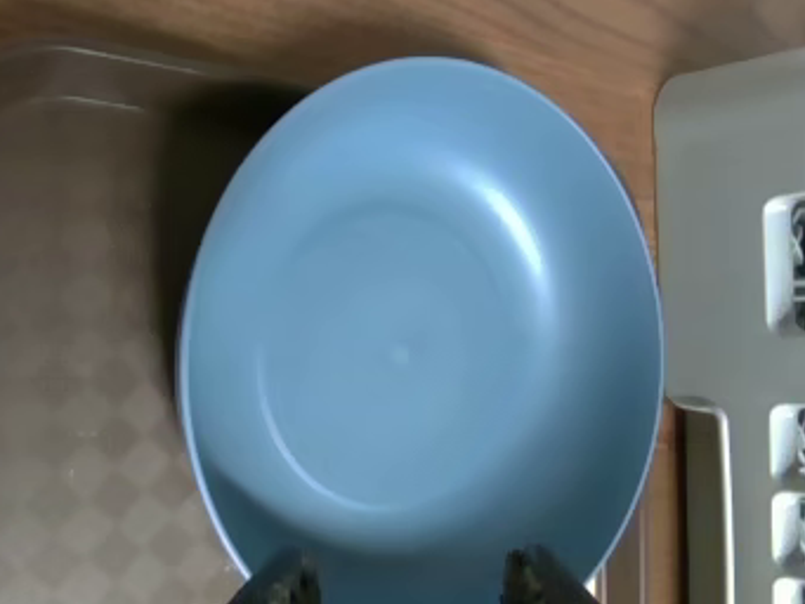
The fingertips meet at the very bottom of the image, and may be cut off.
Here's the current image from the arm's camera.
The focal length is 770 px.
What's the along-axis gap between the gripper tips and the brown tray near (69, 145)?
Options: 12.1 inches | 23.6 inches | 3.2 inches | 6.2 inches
6.2 inches
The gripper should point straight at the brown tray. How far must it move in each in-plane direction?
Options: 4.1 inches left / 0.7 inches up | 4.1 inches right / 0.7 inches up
4.1 inches left / 0.7 inches up
